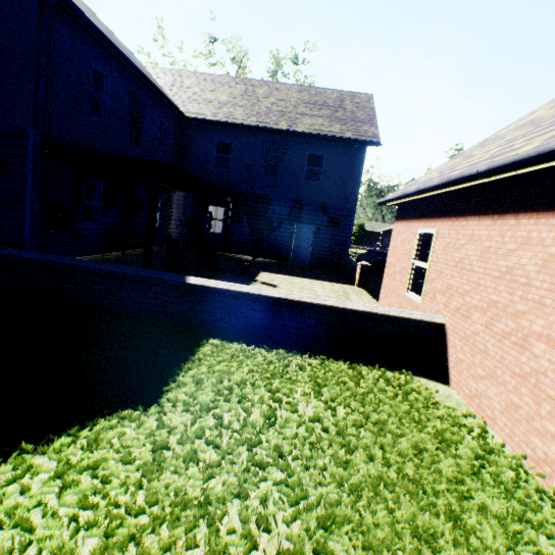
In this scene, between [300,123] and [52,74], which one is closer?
[52,74]

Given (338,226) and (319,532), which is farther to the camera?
(338,226)

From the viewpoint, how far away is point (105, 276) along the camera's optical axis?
599cm

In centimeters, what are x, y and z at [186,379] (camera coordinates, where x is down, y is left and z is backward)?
(124, 113, -404)

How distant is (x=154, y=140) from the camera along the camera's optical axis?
576 inches

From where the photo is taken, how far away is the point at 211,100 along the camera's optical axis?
18838 millimetres

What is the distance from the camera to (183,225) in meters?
18.4

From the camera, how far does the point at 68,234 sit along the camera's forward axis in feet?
33.2

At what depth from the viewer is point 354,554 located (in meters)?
2.24

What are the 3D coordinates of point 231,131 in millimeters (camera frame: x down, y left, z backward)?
(-7951, 2529, -17430)

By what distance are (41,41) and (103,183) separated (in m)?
4.35

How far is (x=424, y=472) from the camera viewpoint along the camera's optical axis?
3018 millimetres

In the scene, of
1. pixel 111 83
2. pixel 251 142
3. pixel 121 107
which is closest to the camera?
pixel 111 83

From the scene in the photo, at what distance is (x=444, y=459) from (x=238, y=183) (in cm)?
1659

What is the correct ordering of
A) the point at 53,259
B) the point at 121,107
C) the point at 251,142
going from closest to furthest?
the point at 53,259
the point at 121,107
the point at 251,142

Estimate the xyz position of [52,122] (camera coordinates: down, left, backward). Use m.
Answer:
(-4.22, 6.13, -8.73)

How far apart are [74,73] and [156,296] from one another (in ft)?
25.9

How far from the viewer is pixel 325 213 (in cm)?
1781

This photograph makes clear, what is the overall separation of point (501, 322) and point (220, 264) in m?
11.0

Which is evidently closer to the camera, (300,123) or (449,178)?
(449,178)

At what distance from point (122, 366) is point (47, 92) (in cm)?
841

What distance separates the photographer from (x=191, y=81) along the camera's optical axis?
2067 cm

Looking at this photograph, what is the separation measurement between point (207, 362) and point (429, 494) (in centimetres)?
292
